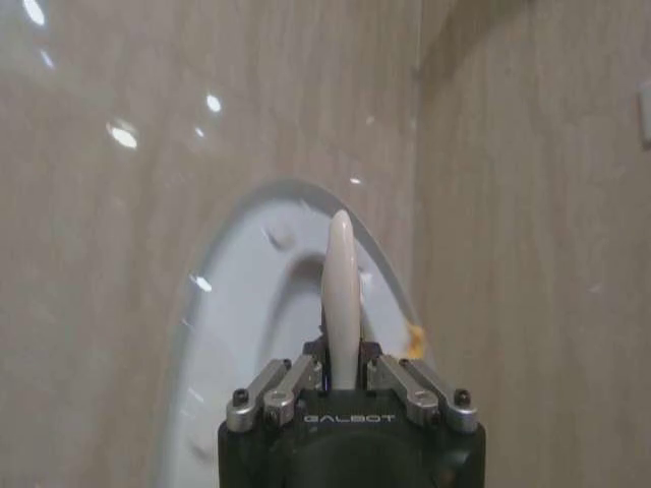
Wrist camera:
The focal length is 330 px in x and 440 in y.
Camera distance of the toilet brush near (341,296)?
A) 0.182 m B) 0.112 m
A) 0.182 m
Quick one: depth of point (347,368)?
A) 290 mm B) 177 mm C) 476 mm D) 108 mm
B) 177 mm
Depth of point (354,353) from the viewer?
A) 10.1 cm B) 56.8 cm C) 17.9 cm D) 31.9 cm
C) 17.9 cm
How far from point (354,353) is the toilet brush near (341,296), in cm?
2.4 cm
